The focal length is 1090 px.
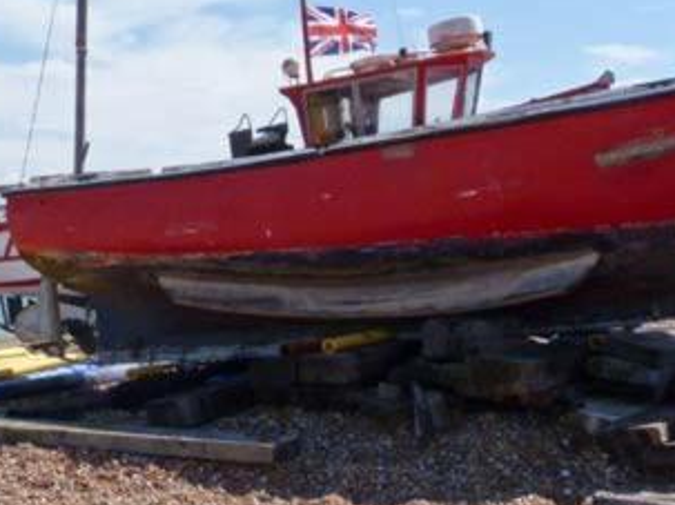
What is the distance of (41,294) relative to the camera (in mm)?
11532

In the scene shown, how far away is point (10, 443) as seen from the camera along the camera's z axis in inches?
320

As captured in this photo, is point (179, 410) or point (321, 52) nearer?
point (179, 410)

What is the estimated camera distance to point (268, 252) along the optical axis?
8.73 meters

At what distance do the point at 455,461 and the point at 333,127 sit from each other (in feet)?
11.3

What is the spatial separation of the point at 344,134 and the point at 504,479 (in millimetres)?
3676

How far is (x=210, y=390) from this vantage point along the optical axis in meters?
8.34

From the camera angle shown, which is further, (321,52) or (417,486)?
(321,52)

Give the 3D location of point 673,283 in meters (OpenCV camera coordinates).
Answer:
(2.44, 0.23, 7.85)

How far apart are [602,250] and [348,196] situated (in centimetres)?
192

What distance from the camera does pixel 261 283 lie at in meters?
9.09

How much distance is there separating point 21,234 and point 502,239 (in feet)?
16.9

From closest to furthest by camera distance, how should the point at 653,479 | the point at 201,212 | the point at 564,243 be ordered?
the point at 653,479
the point at 564,243
the point at 201,212

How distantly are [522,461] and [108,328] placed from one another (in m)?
5.13

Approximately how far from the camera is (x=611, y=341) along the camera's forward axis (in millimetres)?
7806

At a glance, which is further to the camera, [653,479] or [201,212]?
[201,212]

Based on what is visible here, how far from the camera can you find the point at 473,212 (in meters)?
7.79

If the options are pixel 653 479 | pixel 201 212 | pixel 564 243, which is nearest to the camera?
pixel 653 479

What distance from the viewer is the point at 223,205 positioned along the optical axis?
8884 millimetres

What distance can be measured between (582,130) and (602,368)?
1.63m

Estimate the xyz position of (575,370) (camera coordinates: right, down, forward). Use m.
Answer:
(1.68, 0.83, 7.70)

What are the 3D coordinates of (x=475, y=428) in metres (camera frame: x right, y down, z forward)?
(0.91, 1.15, 7.25)

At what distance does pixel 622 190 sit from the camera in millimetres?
7365
